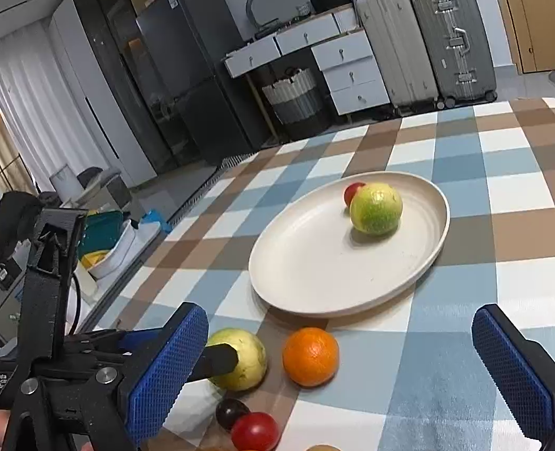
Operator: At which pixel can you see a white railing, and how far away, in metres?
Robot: can't see any white railing
Operator: Locate a plate and estimate the distance from the camera (metres).
Robot: [304, 269], 0.31m
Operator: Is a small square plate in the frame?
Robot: no
Operator: Estimate the camera's range to the surface at [144, 52]. [metres] Number only.
Robot: 2.30
Operator: Where along the depth axis is the surface at [119, 97], counting from the camera? [metres] Number only.
Robot: 2.72
